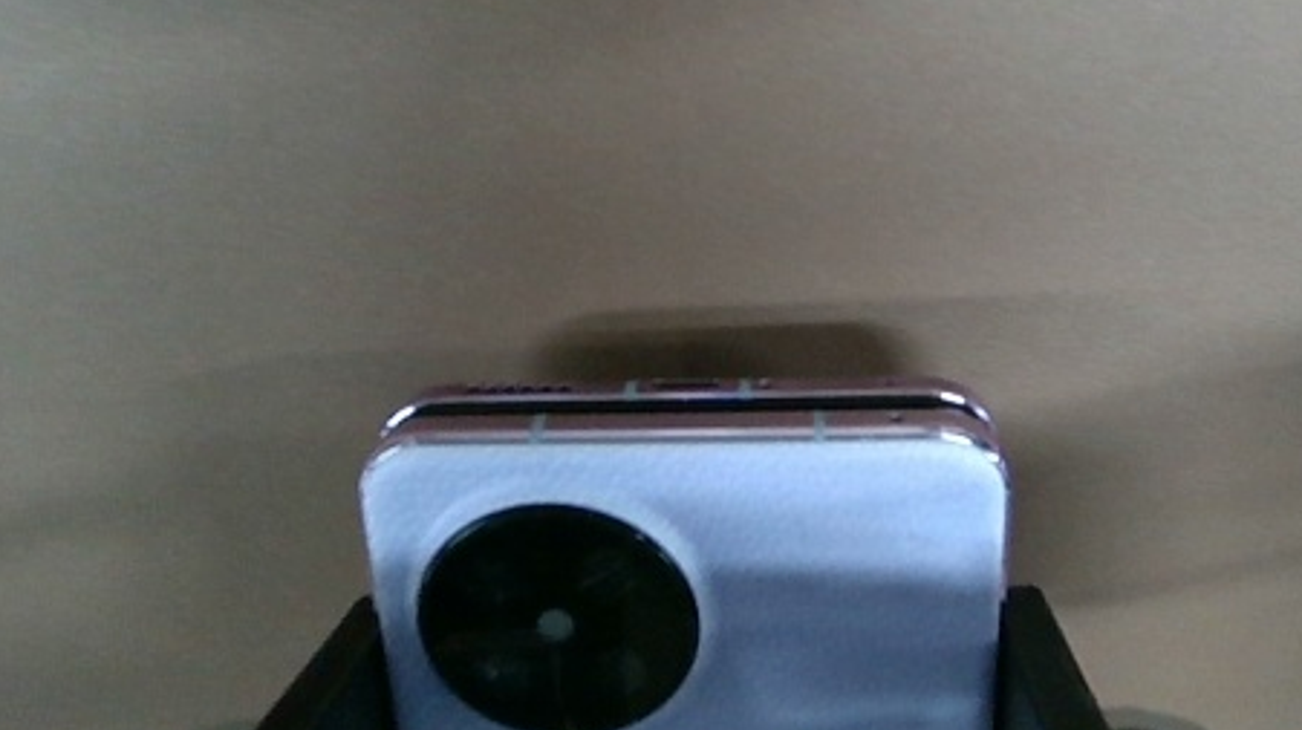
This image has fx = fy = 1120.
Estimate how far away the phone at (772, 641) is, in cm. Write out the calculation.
Real size ≈ 7.2 cm
Opposite edges: (385, 641), (994, 641)
Size in the image = 994 − 385 = 609 px
Distance from the camera = focal length × real size ÷ size in the image = 1120 × 7.2 ÷ 609 = 13.2 cm
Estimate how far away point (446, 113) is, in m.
0.14
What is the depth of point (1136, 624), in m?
0.17
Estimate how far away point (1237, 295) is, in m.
0.16
